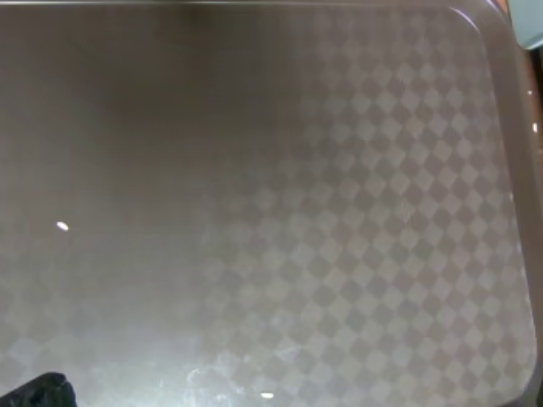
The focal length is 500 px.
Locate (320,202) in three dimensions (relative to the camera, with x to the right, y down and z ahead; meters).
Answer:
(0.030, 0.000, 0.300)

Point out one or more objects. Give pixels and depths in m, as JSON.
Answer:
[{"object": "brown tray", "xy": [193, 174], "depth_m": 0.284}]

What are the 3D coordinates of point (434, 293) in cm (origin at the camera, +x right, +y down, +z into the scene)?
(10.4, 5.7, 31.1)

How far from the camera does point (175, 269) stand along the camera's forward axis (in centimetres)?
27.5

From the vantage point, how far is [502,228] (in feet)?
1.080

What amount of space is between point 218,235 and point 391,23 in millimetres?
179

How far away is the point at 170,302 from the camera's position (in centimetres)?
27.3

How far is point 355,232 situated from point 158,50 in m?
0.155

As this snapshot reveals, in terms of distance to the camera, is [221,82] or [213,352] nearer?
[213,352]

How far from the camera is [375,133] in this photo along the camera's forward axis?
12.39 inches

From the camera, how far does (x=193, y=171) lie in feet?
0.934

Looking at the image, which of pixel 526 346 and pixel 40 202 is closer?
pixel 40 202

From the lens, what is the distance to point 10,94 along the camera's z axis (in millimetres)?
268

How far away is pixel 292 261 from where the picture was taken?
0.291 m

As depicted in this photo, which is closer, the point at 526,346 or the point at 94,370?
the point at 94,370

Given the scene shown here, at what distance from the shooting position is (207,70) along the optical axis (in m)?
0.294

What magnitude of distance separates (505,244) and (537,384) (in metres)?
0.097

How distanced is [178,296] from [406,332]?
14.0 centimetres
